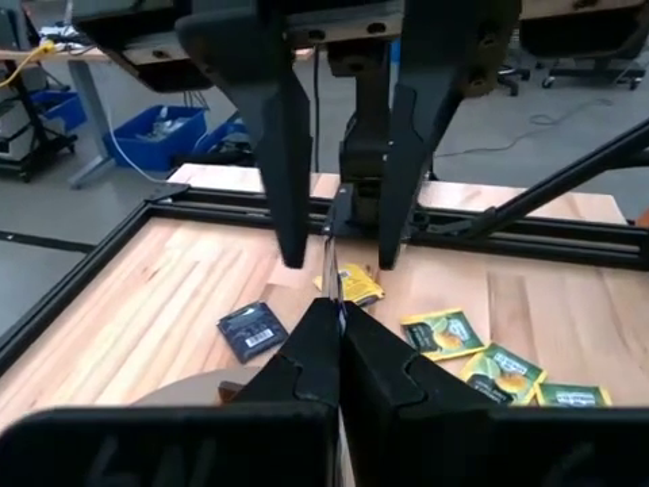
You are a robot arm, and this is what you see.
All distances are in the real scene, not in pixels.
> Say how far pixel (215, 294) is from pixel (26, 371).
Looks like 23 centimetres.
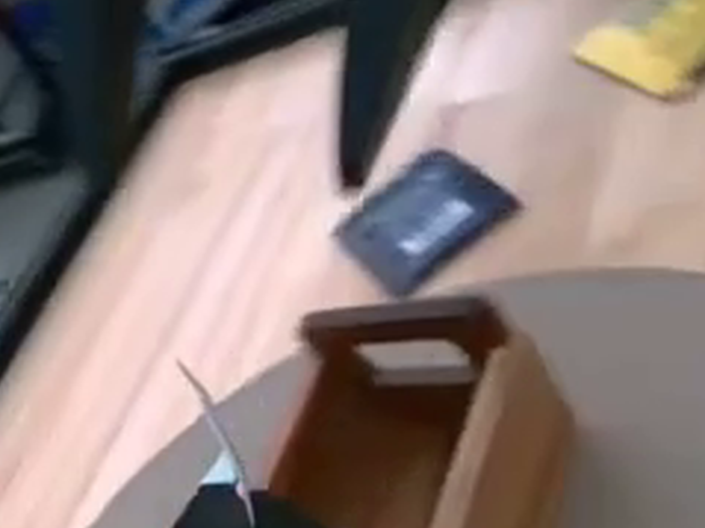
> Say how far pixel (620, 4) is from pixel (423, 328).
Looks like 25 centimetres.
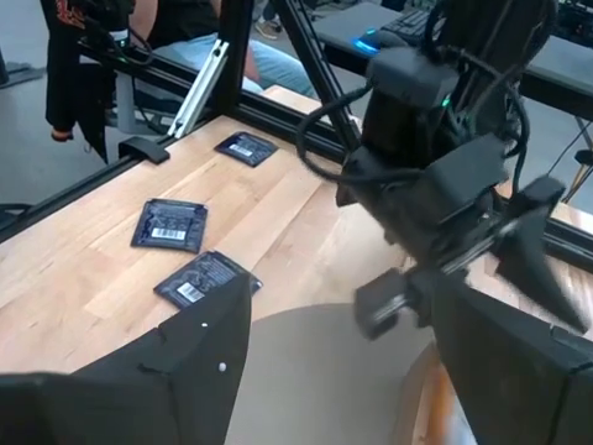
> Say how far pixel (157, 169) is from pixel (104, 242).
Looks like 14 centimetres.
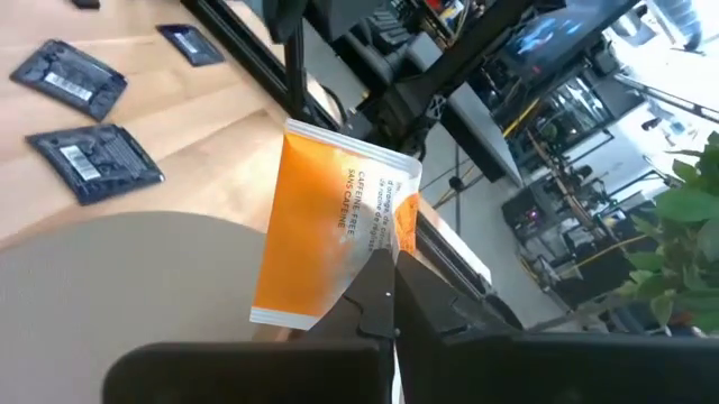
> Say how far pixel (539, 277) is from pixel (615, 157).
Looks like 166 centimetres.
